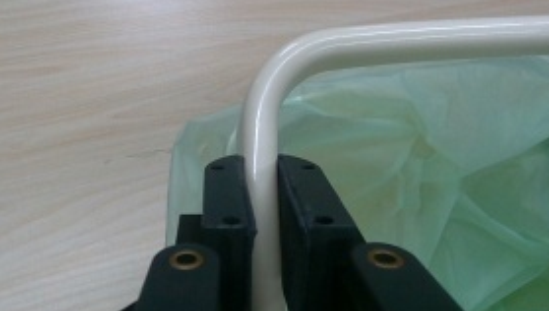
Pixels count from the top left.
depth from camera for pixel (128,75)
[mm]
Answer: 333 mm
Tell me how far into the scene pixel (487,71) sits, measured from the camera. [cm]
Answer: 17.8 cm
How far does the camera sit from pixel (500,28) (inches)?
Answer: 5.0 in
